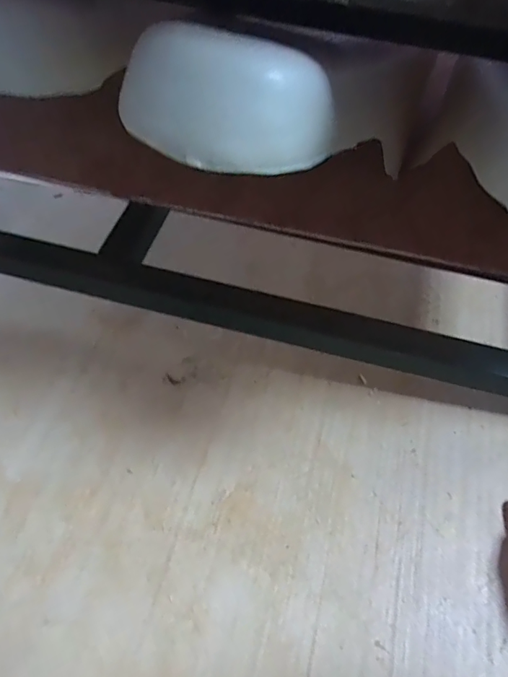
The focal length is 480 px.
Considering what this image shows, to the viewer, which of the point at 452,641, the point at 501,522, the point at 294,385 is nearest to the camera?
the point at 452,641

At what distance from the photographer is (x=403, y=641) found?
0.465 meters

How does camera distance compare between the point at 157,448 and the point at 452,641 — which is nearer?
the point at 452,641

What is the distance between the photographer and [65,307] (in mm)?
722

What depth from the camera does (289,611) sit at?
48.2cm

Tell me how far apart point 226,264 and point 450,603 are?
1.699 ft

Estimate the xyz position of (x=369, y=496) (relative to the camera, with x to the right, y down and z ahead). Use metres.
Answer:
(0.131, 0.180, 0.542)

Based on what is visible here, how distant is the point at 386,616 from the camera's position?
0.477m

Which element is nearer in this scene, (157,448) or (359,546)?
(359,546)

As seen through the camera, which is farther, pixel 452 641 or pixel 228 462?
pixel 228 462

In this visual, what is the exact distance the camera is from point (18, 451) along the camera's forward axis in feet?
1.956

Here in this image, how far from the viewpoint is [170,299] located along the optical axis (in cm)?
59.2

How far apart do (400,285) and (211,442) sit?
1.155ft

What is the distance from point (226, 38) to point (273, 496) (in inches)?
17.99

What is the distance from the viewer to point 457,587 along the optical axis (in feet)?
1.607

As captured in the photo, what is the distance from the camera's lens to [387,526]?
20.58 inches

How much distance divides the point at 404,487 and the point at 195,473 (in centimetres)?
24.3

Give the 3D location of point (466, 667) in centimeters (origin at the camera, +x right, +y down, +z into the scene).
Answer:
(20.2, 31.3, 45.3)

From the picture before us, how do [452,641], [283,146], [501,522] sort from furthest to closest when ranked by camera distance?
[501,522] > [452,641] > [283,146]

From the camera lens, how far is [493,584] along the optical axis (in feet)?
1.602

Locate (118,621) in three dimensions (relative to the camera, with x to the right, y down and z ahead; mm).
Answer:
(-137, 285, 482)

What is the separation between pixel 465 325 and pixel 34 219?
2.441ft

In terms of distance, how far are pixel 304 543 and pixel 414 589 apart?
0.391ft
